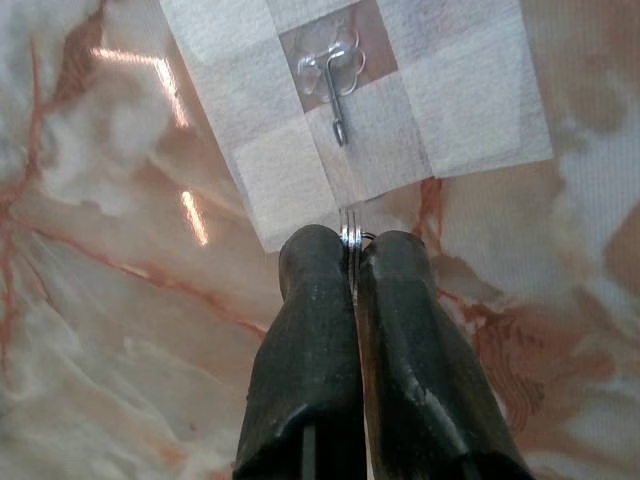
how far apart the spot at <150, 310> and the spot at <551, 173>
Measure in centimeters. 18.2 cm
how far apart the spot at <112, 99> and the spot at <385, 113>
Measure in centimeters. 10.6 cm
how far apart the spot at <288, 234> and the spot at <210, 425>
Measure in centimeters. 13.5 cm
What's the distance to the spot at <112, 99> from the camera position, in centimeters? 15.8 cm
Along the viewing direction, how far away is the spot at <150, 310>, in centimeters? 20.1 cm
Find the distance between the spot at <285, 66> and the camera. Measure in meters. 0.135 m
